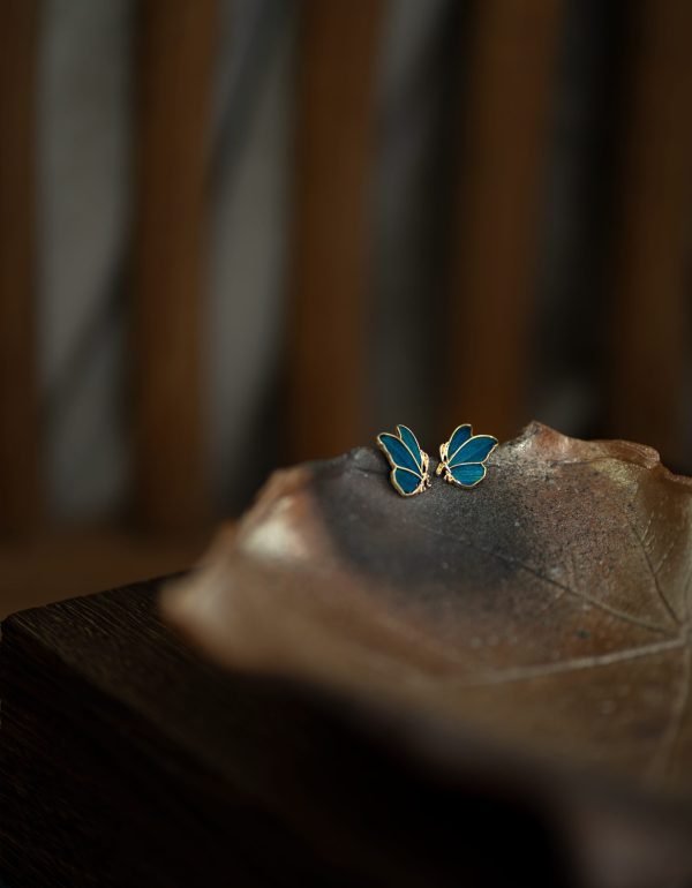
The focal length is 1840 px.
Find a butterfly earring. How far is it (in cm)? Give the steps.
Pixel: (405, 461)
Endpoints: (397, 426), (418, 493)
Size in pixels = sqrt((418 - 397)^2 + (493 - 426)^2) = 70 px
Real size ≈ 1.0 cm
Distance = focal length * real size / size in pixels = 1840 * 1.0 / 70 = 26.3 cm
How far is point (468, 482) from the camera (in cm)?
26.8
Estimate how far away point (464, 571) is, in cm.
24.9
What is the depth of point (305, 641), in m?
0.22
